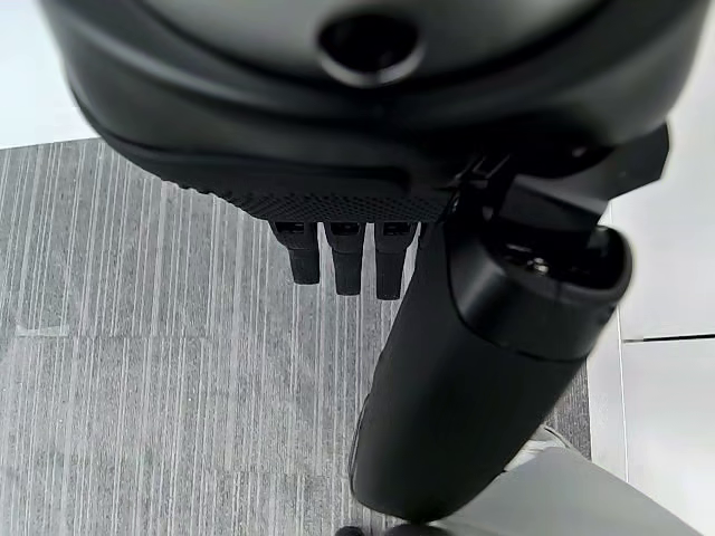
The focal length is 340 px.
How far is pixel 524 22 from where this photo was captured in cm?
4.3

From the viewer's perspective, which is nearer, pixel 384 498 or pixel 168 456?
pixel 384 498

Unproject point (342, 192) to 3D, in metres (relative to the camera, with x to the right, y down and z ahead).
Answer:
(-0.006, -0.019, 0.072)

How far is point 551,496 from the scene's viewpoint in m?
0.14

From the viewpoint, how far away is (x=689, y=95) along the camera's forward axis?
1.052 ft

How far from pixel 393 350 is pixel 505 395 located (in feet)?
0.09

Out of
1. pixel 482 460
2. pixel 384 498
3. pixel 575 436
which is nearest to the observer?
pixel 482 460

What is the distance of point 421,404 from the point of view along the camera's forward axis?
0.263 ft

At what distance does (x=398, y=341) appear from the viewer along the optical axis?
0.281 ft

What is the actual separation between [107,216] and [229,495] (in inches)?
21.75

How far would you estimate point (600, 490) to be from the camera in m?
0.15

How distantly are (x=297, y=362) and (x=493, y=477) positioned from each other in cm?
51.3

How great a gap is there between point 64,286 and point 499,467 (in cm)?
82.5

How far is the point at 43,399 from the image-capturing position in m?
0.62

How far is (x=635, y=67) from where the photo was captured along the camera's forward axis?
0.148 feet

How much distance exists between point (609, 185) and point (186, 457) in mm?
705

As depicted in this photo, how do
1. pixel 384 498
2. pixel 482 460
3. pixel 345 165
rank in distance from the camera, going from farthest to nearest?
1. pixel 384 498
2. pixel 482 460
3. pixel 345 165

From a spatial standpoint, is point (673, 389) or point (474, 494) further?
point (673, 389)

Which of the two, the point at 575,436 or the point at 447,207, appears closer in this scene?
the point at 447,207

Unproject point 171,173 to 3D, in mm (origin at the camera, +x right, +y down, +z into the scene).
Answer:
(-38, -21, 64)

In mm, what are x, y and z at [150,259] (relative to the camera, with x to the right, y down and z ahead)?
(-406, -43, 621)

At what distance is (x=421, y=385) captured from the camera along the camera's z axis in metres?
0.08

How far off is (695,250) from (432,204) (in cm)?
37.9
